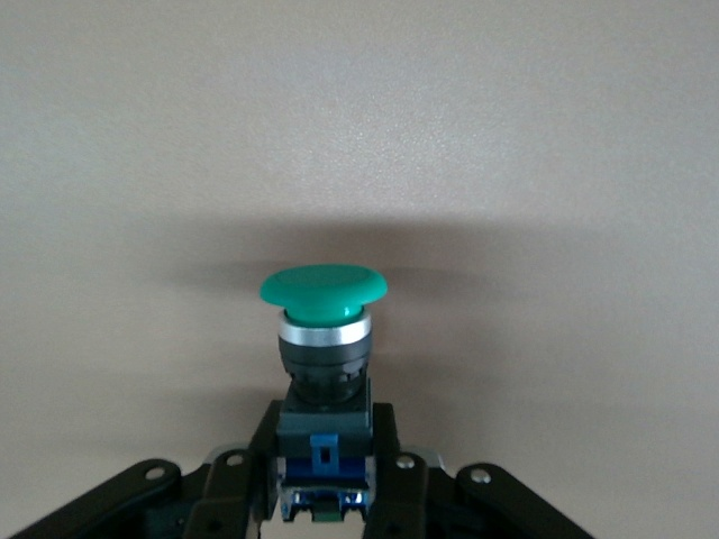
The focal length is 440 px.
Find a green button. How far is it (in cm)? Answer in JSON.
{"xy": [322, 294], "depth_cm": 13.0}
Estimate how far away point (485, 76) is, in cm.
15.7
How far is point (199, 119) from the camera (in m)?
0.17
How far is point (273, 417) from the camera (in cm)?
14.4
